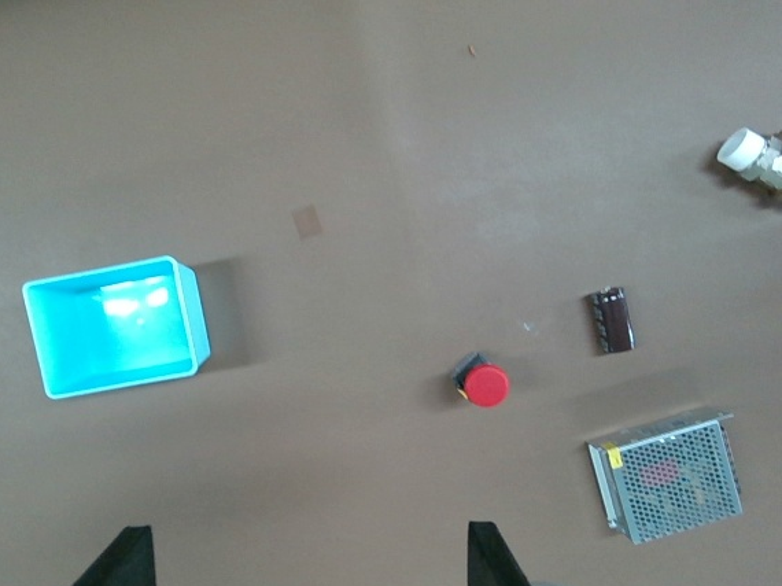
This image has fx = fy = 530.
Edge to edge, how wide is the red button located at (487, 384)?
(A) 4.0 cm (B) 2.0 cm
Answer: A
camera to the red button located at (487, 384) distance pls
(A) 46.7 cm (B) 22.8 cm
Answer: A
